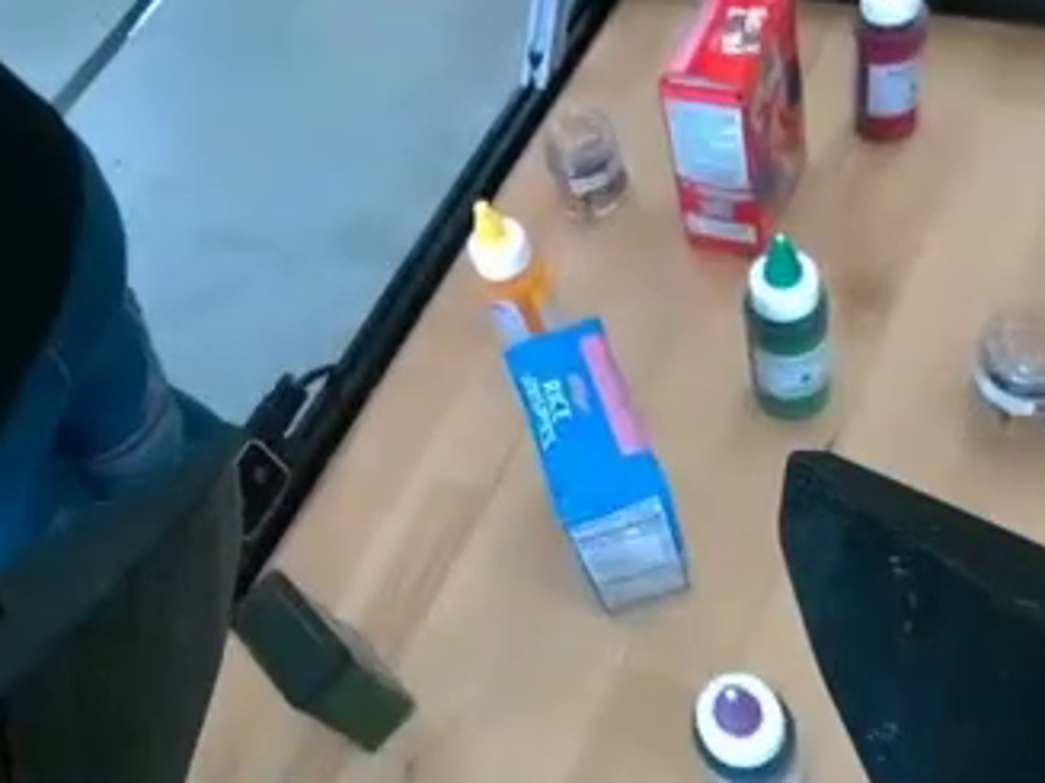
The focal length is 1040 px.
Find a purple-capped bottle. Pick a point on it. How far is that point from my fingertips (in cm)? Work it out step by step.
Where the fingertips would meet: at (523, 498), depth: about 10.9 cm
Purple-capped bottle: at (743, 730), depth: about 33.5 cm
Forward = object depth - fingertip depth = 33.5 - 10.9 = 22.6 cm
Right of the fingertips: about 9.3 cm
Down from the fingertips: about 11.4 cm
Total distance = sqrt(forward^2 + right^2 + down^2) = sqrt(22.6^2 + 9.3^2 + 11.4^2) = 27.0 cm
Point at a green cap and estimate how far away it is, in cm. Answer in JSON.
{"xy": [787, 266], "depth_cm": 41.6}
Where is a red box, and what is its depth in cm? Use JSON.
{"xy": [730, 81], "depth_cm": 45.6}
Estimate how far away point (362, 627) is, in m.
0.505
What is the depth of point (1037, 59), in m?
0.558
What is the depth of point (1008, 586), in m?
0.073
